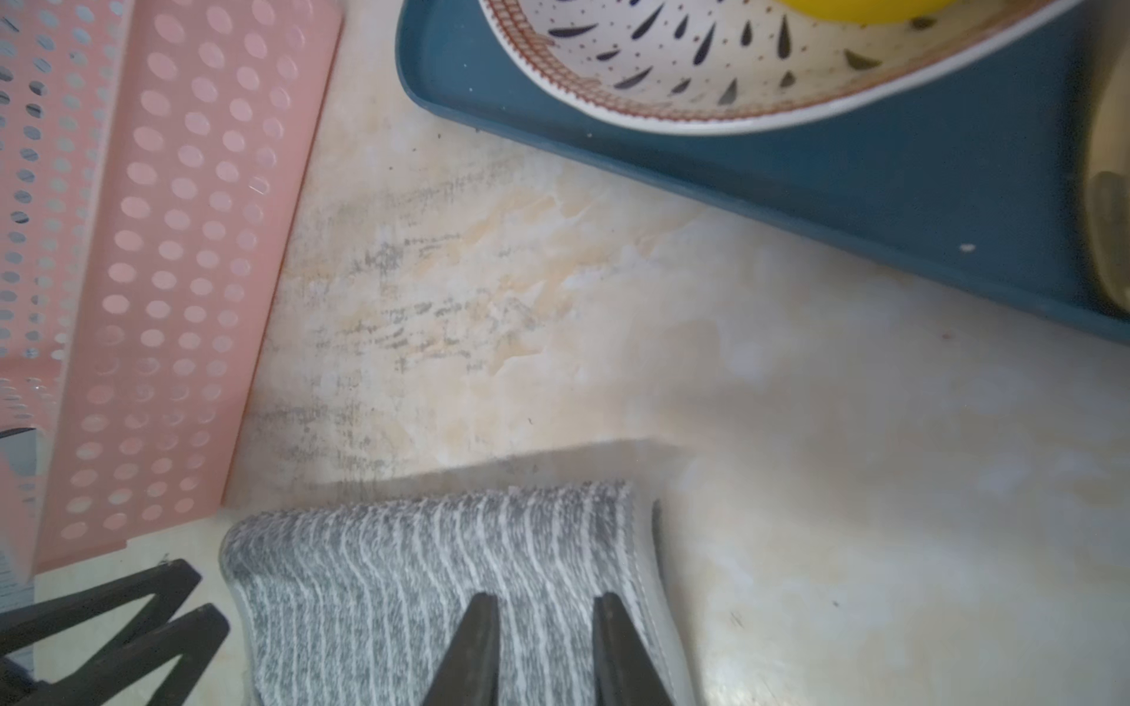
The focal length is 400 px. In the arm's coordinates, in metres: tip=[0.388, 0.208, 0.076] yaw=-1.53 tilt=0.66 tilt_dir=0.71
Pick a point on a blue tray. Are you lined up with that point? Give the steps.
Blue tray: at (951, 165)
Spot straight below the gripper: (623, 527)
Gap right in the picture ≈ 0.092 m
Gap up in the picture ≈ 0.104 m
Picture right, in the arm's axes = (cos(yaw), sin(yaw)) = (cos(-1.53), sin(-1.53)) = (0.041, -0.999)
Picture up, in the arm's axes = (-sin(yaw), cos(yaw)) = (0.999, 0.041)
Move = gap right × picture right + gap up × picture up = 0.092 × (0.041, -0.999) + 0.104 × (0.999, 0.041) = (0.108, -0.088) m
Goal = tip + move = (0.388, 0.208) + (0.108, -0.088) = (0.496, 0.120) m
Distance to move = √(0.108² + (-0.088)²) = 0.139 m
Lined up (within 0.02 m)? 0.139 ≥ 0.02, so no
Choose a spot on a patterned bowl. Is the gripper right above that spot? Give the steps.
Patterned bowl: at (677, 67)
Spot straight below the gripper: (623, 527)
Gap right in the picture ≈ 0.020 m
Gap up in the picture ≈ 0.146 m
Picture right, in the arm's axes = (cos(yaw), sin(yaw)) = (cos(-1.53), sin(-1.53)) = (0.041, -0.999)
Picture up, in the arm's axes = (-sin(yaw), cos(yaw)) = (0.999, 0.041)
Move = gap right × picture right + gap up × picture up = 0.020 × (0.041, -0.999) + 0.146 × (0.999, 0.041) = (0.147, -0.014) m
Goal = tip + move = (0.388, 0.208) + (0.147, -0.014) = (0.535, 0.194) m
Distance to move = √(0.147² + (-0.014)²) = 0.148 m
Lined up (within 0.02 m)? 0.148 ≥ 0.02, so no
